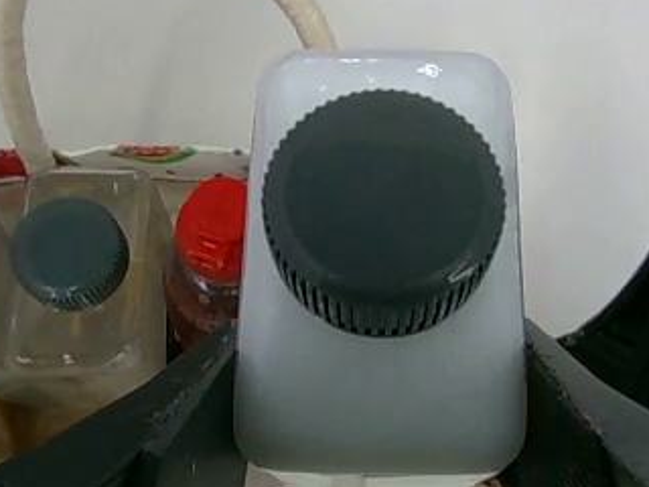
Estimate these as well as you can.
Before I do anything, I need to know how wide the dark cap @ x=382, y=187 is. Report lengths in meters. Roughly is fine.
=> roughly 0.03 meters
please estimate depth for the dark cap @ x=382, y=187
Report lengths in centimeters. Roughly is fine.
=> roughly 10 centimeters
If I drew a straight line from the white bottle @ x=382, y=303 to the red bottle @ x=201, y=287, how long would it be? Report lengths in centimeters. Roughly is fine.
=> roughly 16 centimeters
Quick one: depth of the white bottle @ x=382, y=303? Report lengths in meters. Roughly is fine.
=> roughly 0.10 meters
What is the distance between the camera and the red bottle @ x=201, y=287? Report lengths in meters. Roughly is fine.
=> roughly 0.25 meters
